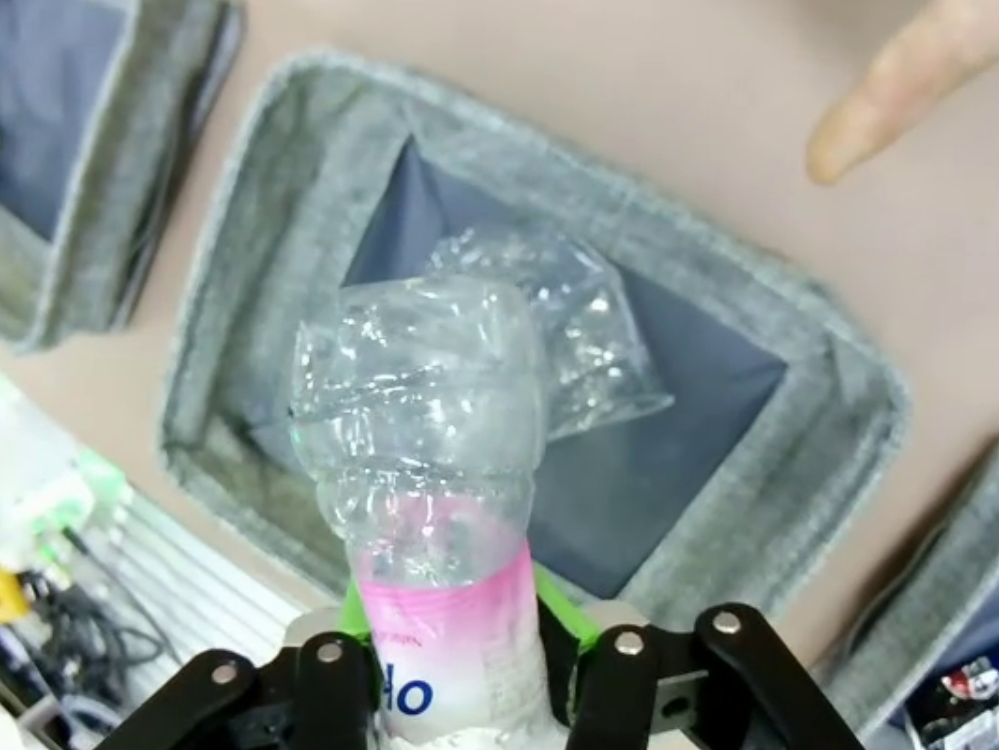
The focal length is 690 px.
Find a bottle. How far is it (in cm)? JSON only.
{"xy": [418, 394], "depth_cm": 11.1}
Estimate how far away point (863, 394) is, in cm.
24.1
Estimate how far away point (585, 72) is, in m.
0.286
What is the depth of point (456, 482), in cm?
10.9
